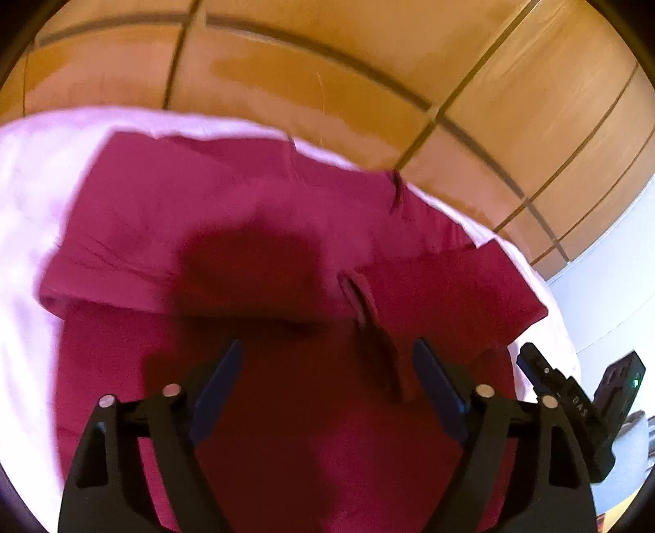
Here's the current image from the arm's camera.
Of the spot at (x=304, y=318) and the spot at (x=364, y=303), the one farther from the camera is the spot at (x=364, y=303).
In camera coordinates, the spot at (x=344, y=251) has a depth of 18.3 cm.
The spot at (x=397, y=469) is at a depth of 11.4 cm.
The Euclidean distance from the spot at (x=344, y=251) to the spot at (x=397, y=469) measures 15.5 cm.
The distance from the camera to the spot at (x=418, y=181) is 45.4 cm.
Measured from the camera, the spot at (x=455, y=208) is 51.6 cm away.
